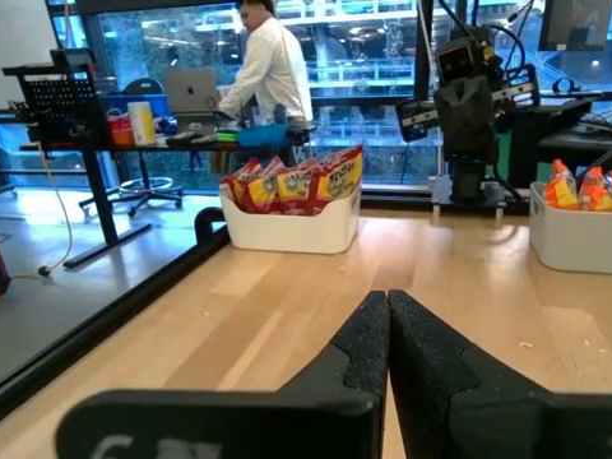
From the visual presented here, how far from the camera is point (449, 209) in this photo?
0.721m

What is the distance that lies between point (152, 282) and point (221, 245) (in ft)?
0.465

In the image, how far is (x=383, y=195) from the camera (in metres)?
0.795

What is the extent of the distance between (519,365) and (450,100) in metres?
0.336

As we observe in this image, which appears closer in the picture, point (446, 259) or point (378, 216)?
point (446, 259)

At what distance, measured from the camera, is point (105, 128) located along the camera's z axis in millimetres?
2304

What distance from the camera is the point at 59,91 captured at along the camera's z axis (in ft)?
7.423

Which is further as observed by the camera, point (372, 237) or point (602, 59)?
point (602, 59)

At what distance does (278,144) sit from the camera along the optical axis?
2.149 meters

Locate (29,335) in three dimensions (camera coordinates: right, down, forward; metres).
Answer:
(-1.256, 0.489, 1.996)

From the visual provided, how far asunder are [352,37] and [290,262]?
3.025 m

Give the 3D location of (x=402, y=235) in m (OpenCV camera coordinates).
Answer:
(0.153, 0.009, 0.642)

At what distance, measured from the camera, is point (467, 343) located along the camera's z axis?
0.072 m

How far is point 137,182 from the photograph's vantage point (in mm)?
3960

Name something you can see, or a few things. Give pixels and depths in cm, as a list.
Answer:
- table (444, 281): 49.3 cm

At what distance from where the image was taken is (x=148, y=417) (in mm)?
37

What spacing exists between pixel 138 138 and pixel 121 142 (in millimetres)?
99

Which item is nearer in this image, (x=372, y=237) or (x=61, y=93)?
(x=372, y=237)
